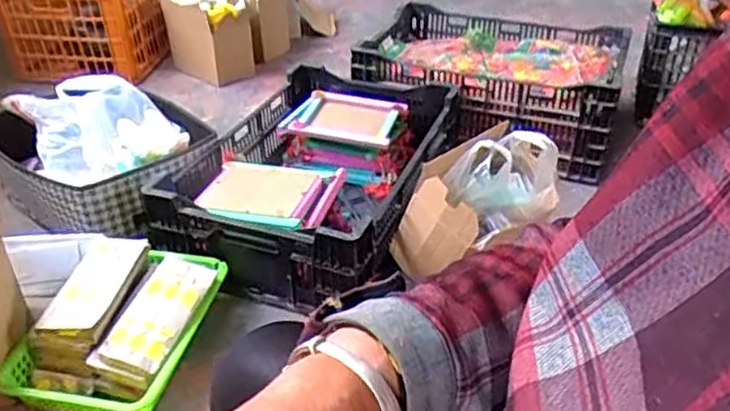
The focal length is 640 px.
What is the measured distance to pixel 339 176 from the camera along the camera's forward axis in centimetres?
111.3

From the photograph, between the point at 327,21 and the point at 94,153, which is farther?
the point at 327,21

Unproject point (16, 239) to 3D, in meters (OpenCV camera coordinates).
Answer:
(-0.628, 0.062, 1.155)

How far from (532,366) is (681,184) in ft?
0.301

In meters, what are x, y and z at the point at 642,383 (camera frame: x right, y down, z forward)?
(0.093, 0.059, 0.213)

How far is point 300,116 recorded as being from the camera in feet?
4.586

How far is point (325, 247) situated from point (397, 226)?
0.185 m

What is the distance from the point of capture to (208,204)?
114.2cm

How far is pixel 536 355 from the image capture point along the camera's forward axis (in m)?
0.264

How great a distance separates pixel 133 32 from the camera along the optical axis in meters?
1.945

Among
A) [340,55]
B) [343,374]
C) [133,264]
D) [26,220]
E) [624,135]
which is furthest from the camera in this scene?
[340,55]

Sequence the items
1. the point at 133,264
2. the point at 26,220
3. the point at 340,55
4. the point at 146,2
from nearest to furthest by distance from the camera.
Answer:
the point at 133,264 → the point at 26,220 → the point at 146,2 → the point at 340,55

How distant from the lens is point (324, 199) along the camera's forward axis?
1.087 meters

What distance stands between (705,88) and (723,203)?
0.143ft

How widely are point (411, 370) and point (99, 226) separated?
1031 mm

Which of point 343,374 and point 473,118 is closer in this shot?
point 343,374

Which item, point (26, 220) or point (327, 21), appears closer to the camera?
point (26, 220)

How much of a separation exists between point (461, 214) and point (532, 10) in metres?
1.906

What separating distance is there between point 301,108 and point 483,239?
57.8 centimetres

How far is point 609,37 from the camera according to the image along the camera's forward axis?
1628 millimetres

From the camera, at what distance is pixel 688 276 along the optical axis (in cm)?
22.3

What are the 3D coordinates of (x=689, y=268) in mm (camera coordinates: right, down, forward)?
(114, 22, 224)

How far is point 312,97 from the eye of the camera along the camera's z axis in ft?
4.754
